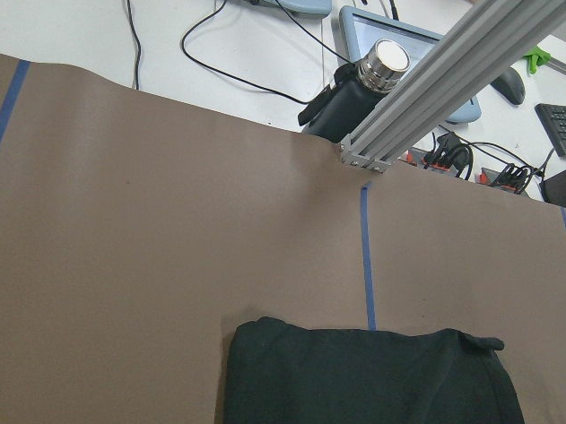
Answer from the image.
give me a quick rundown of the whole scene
A brown work surface with strips of blue tape fills most of the view, with a dark folded cloth at the bottom edge. Behind it is a white table with a dark bottle with a metallic cap, cables, a mouse and part of a keyboard. A metal post cuts diagonally across the upper right.
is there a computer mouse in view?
Yes, near the keyboard
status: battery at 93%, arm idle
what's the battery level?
The battery is at 93%.
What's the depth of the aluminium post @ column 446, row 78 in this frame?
15.9 in.
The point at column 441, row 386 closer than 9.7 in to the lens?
No.
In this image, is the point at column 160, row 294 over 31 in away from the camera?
No.
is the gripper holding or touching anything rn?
No gripper visible, can't tell
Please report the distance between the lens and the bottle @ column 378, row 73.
18.6 in.
